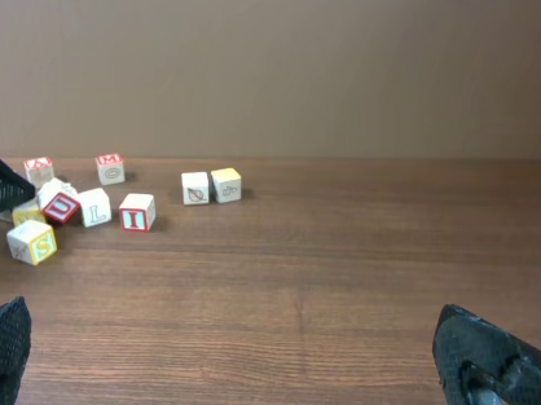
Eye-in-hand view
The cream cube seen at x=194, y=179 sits 505mm from the camera.
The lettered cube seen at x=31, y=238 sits 392mm from the camera.
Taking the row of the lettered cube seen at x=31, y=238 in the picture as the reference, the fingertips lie below it.
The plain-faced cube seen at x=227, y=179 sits 506mm from the camera.
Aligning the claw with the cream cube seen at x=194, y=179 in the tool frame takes 48mm left and 147mm down.
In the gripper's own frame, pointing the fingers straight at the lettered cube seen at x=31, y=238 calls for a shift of 190mm left and 149mm down.
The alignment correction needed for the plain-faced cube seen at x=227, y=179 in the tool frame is 9mm left and 148mm down.
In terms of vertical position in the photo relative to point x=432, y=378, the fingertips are further up.
